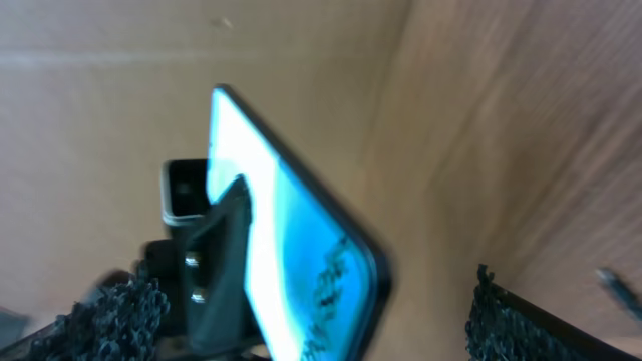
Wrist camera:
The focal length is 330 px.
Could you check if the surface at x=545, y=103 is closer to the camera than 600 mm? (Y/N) Y
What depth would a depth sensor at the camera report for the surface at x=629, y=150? 206 mm
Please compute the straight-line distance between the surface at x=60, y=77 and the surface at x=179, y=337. 351 mm
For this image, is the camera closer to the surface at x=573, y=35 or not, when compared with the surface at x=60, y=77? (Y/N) Y
